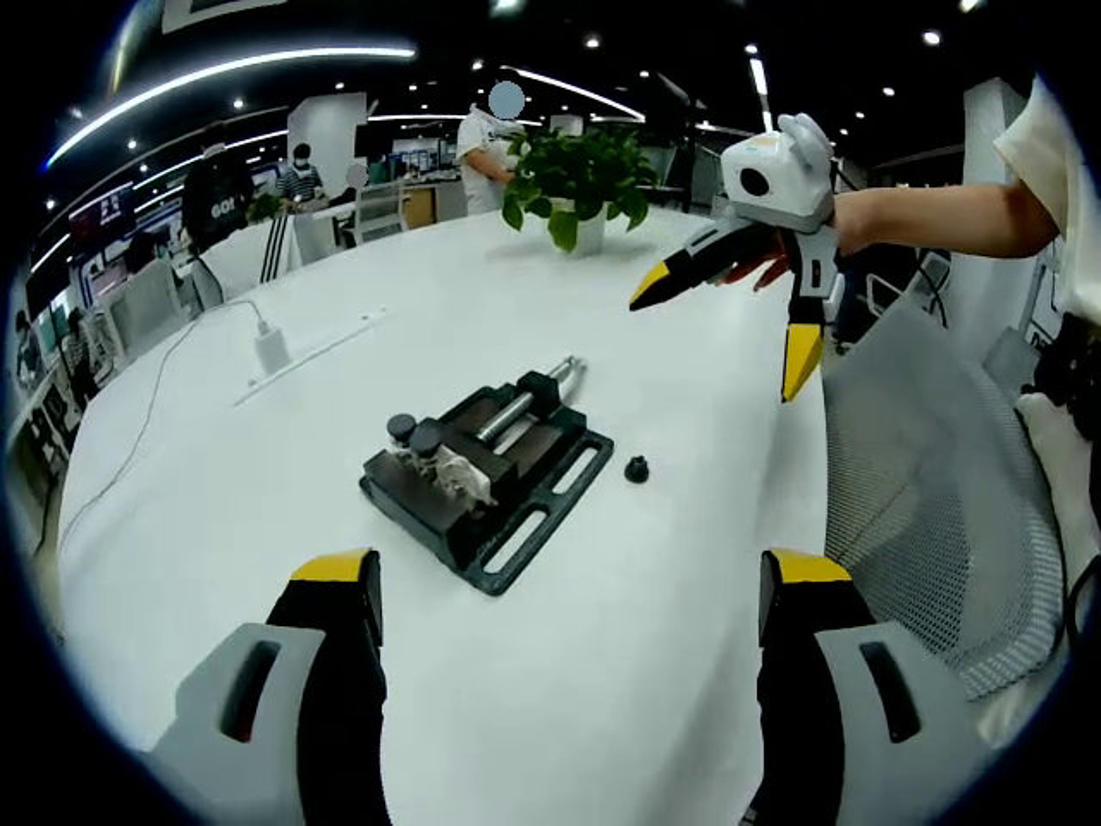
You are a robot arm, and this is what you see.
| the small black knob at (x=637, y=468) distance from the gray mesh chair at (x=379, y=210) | 344 centimetres |
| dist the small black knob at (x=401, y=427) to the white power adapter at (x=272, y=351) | 31 centimetres |
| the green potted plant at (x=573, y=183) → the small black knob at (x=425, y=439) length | 64 centimetres |
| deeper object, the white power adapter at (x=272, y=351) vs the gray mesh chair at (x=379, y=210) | the gray mesh chair |
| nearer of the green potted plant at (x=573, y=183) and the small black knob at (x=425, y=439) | the small black knob |
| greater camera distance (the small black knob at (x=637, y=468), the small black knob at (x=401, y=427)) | the small black knob at (x=637, y=468) |
